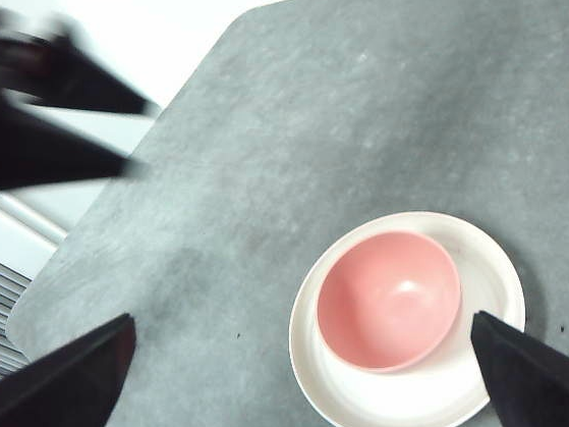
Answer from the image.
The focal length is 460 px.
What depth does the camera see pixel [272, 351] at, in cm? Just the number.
45.5
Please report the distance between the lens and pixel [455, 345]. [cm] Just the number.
35.9
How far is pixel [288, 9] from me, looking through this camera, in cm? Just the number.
90.4
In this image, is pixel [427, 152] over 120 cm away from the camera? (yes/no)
No
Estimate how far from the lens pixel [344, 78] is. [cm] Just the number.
66.2
